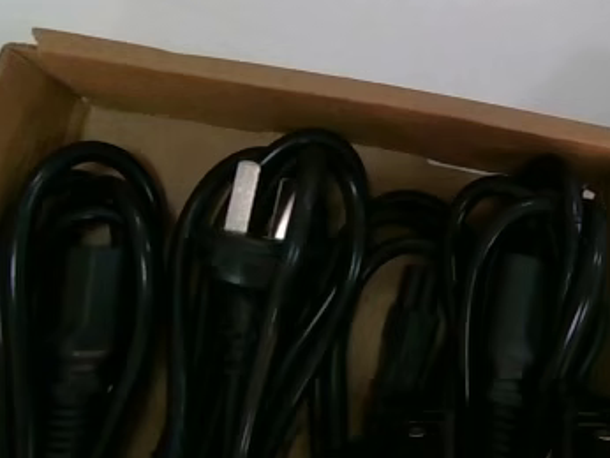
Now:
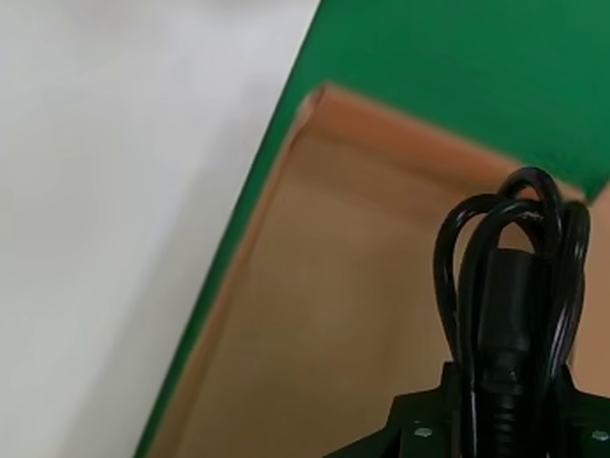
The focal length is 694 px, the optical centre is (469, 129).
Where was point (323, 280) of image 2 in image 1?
out of view
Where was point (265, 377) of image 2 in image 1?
out of view
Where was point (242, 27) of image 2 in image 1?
out of view
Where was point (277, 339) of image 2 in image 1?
out of view
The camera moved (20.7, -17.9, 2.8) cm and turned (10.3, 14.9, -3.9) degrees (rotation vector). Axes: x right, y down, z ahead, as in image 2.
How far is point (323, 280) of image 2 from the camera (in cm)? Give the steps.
Same point in image 1: out of view, so can't triangulate
Depth by eye ≈ 38.6 cm
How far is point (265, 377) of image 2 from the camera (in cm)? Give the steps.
Same point in image 1: out of view, so can't triangulate
Depth by eye ≈ 35.4 cm
